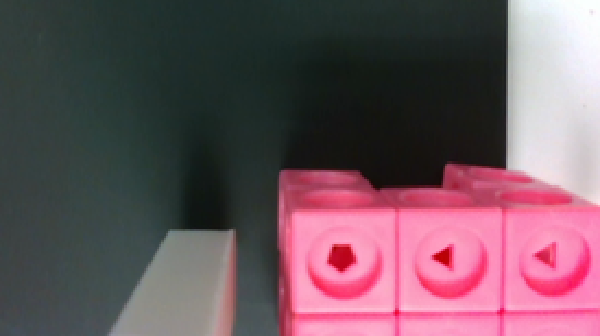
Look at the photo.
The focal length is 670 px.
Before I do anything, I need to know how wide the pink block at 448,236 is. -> About 0.019 m.
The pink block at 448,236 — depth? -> About 0.125 m.
